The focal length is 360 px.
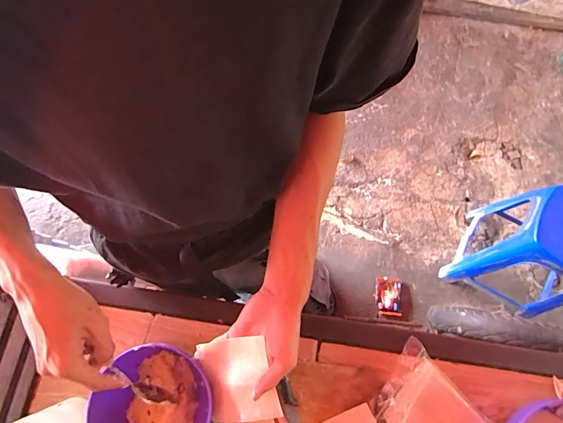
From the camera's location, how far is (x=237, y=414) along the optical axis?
1.478 ft

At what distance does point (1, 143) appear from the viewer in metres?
0.25

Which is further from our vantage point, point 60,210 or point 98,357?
point 60,210

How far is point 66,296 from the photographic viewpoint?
1.253 feet

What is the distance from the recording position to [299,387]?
51.0 centimetres

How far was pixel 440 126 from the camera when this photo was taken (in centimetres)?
160.5

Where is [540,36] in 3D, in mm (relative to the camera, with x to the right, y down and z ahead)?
(1281, -865, 1750)

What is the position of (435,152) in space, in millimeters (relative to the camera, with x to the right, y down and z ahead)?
(683, -263, 1573)

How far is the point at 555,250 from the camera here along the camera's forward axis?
997 mm

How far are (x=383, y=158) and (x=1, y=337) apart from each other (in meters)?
1.44

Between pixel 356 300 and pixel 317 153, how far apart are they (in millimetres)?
1093

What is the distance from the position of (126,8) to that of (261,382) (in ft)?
1.28

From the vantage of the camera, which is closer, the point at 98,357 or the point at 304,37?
the point at 304,37

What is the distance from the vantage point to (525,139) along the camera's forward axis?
159.0 cm

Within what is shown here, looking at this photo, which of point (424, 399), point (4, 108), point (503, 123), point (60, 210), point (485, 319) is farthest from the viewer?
point (503, 123)

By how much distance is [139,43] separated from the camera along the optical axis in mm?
201

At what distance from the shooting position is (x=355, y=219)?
149.0 centimetres

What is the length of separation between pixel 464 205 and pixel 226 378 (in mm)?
1364

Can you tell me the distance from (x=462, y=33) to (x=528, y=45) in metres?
0.32

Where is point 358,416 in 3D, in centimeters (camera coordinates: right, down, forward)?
(10.5, 28.0, 48.7)

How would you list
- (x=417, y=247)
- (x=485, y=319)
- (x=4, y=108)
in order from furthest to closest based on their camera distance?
(x=417, y=247) → (x=485, y=319) → (x=4, y=108)

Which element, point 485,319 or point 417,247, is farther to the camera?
point 417,247

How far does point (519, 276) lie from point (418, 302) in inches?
16.62
